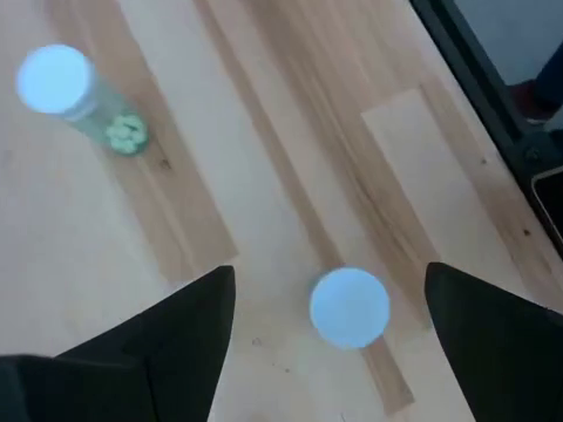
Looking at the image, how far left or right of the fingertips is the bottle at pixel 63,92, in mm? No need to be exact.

left 93 mm

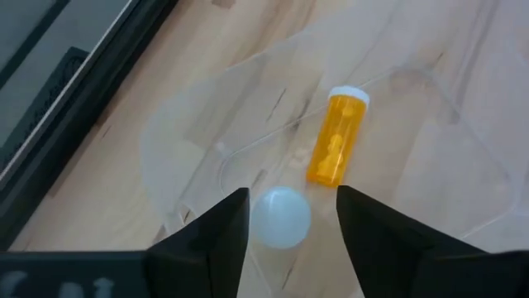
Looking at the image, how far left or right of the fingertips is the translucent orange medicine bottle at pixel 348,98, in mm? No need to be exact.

right 41 mm

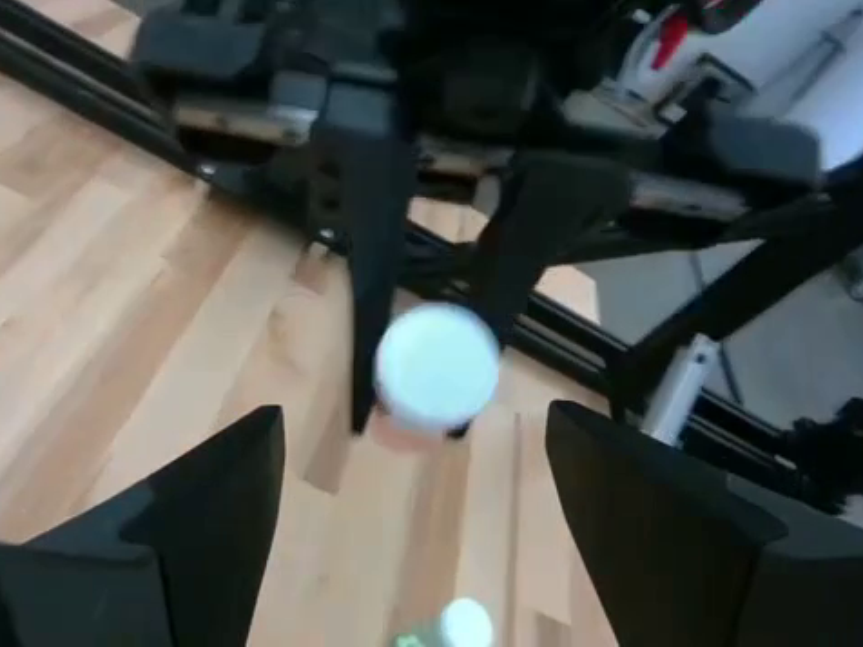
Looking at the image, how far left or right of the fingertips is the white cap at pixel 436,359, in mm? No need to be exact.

right 6 mm

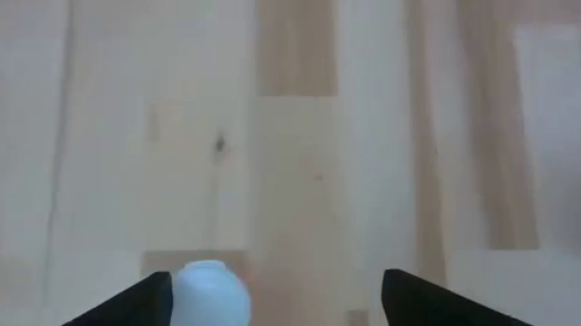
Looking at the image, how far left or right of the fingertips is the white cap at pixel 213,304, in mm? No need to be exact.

left 17 mm

